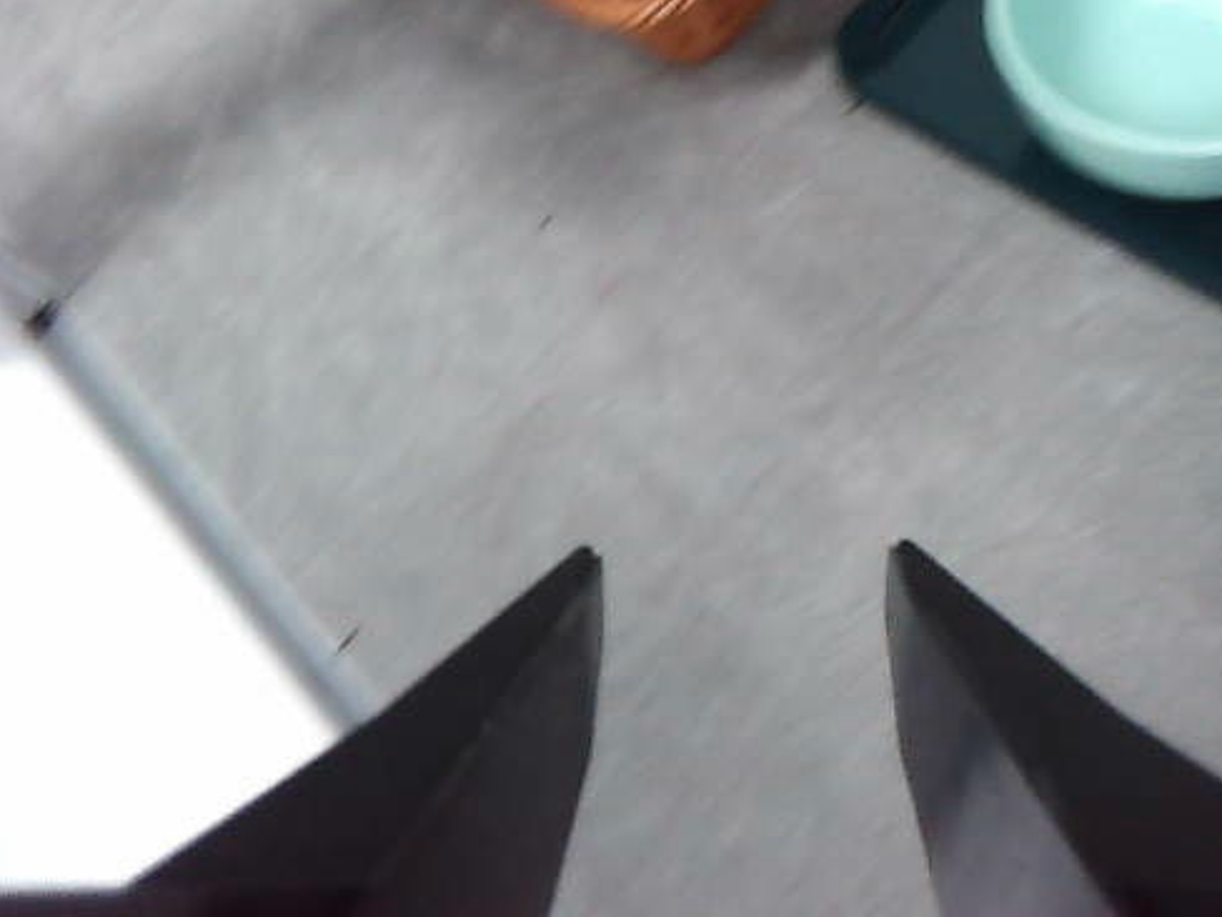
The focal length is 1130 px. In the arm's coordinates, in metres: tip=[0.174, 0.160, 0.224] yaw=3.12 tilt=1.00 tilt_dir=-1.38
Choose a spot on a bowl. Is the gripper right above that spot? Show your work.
Bowl: pixel (1210, 8)
Where the gripper would land: (982, 863)
Error right in the picture ≈ 0.107 m
Error up in the picture ≈ 0.255 m
Picture right, in the arm's axes = (cos(yaw), sin(yaw)) = (cos(3.12), sin(3.12)) = (-1.000, 0.022)
Picture up, in the arm's axes = (-sin(yaw), cos(yaw)) = (-0.022, -1.000)
Move = error right × picture right + error up × picture up = 0.107 × (-1.000, 0.022) + 0.255 × (-0.022, -1.000) = (-0.113, -0.253) m
Goal = tip + move = (0.174, 0.160) + (-0.113, -0.253) = (0.061, -0.093) m
Length of the move = √((-0.113)² + (-0.253)²) = 0.277 m
Lined up (within 0.02 m)? 0.277 ≥ 0.02, so no
